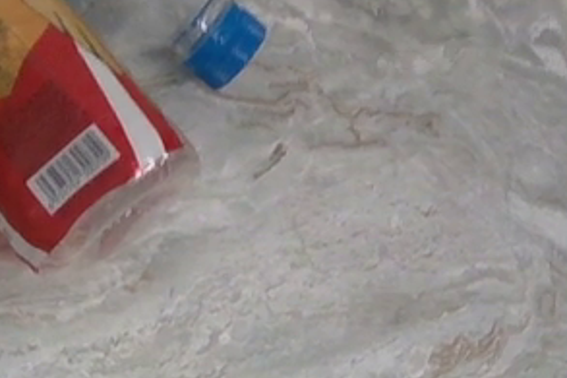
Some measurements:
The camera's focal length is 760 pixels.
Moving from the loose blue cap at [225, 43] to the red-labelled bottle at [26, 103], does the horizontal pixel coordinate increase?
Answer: no
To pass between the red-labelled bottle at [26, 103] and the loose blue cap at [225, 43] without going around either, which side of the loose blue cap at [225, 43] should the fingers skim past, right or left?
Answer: left
